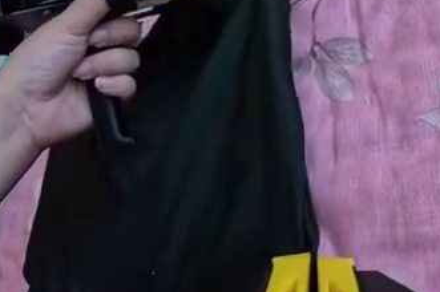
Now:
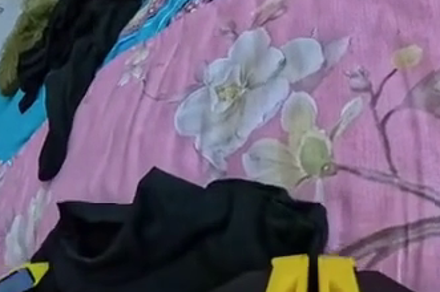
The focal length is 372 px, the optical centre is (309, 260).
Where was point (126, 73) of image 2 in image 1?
out of view
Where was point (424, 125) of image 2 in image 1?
out of view
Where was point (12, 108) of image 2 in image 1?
hidden
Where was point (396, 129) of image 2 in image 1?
out of view
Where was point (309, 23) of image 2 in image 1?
out of view
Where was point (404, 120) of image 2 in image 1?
out of view
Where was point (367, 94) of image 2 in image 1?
out of view
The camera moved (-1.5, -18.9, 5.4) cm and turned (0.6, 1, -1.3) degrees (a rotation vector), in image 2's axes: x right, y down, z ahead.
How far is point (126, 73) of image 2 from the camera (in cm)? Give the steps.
Match in image 1: out of view, so can't triangulate
Estimated depth ≈ 37.1 cm
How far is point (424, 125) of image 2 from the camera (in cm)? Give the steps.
Match in image 1: out of view, so can't triangulate
Estimated depth ≈ 17.3 cm
